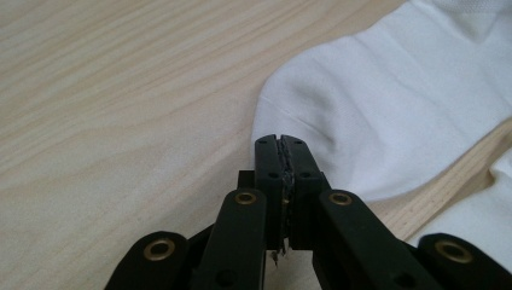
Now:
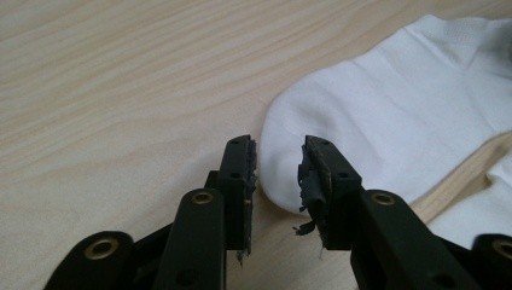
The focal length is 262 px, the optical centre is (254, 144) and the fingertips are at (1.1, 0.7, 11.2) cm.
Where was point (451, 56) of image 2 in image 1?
[463, 27]
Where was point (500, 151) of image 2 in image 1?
[506, 142]
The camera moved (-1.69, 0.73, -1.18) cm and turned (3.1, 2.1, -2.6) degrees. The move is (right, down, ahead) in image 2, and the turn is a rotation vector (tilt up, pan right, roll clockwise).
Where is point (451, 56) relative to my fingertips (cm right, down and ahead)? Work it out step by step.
Match in image 1: (463, 27)
Lens distortion: small
Without the rotation = (463, 27) rotated by (-3.1, -2.1, 2.6) degrees = (448, 55)
Parallax in x = 448 - 451 = -3 px, too small to triangulate
Depth ≈ 16.8 cm
Right of the camera = (x - centre x) × depth / focal length = (451 - 254) × 16.8 / 262 = 12.6 cm
Down from the camera = (y - centre y) × depth / focal length = (56 - 144) × 16.8 / 262 = -5.6 cm
From the fingertips = (right, down, depth) - fingertips = (12.6, -5.6, 16.8) - (1.1, 0.7, 11.2) = (11.5, -6.3, 5.6) cm
Is that point where the fingertips would close? no
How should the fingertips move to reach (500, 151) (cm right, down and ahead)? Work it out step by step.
Match in image 1: (506, 142)
Lens distortion: small
Without the rotation = (506, 142) rotated by (-3.1, -2.1, 2.6) degrees = (488, 167)
Parallax in y = 167 - 151 = 16 px
Pixels from centre = 167 - 144 = 23 px
Depth = (focal length × move down - pixels from centre × move ahead) / parallax = (262 × 0.73 - 23 × (-1.18)) / 16 = (191.26 - (-27.14)) / 16 = 218.4 / 16 = 13.7 cm
Right of the camera = (x - centre x) × depth / focal length = (500 - 254) × 13.7 / 262 = 12.9 cm
Down from the camera = (y - centre y) × depth / focal length = (151 - 144) × 13.7 / 262 = 0.4 cm
From the fingertips = (right, down, depth) - fingertips = (12.9, 0.4, 13.7) - (1.1, 0.7, 11.2) = (11.8, -0.3, 2.5) cm
Is that point where the fingertips would close? no
